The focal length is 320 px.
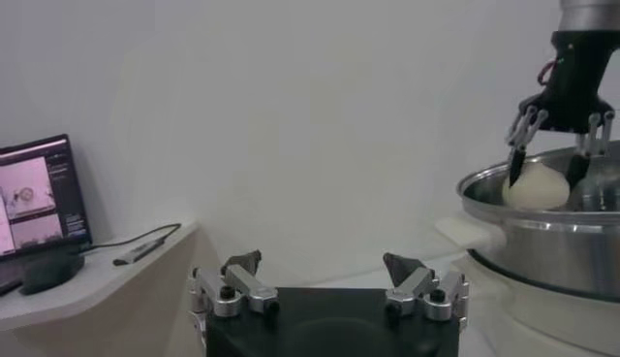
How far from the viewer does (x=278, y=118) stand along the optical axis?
2.255 ft

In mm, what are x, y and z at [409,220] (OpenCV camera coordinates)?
(214, 89, 698)

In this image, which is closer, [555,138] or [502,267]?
[502,267]

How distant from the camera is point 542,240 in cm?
27.4

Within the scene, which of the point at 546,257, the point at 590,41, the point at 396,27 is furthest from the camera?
the point at 396,27

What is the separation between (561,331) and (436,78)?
19.78 inches

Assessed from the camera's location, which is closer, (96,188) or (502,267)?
(502,267)

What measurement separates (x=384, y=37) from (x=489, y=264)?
49.0 cm

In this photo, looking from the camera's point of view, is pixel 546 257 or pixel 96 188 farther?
pixel 96 188

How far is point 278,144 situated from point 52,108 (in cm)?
52.6

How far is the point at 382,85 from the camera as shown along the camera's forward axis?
662 millimetres

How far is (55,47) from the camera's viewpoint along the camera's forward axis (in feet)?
2.30

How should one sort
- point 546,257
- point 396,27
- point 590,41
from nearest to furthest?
point 546,257
point 590,41
point 396,27

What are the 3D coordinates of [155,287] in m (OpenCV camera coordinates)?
(-0.375, 0.259, 0.761)

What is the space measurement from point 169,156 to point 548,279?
0.70m

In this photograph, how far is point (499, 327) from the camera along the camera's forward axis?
1.173 feet

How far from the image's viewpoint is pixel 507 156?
2.181 ft

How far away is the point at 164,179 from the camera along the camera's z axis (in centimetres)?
72.4

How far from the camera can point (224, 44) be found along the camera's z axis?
2.210 ft

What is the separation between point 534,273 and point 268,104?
21.72 inches

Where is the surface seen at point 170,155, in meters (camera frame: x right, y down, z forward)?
(-0.319, -0.054, 0.715)

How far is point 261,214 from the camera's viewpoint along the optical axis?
72.0cm

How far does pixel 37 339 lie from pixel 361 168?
915 millimetres
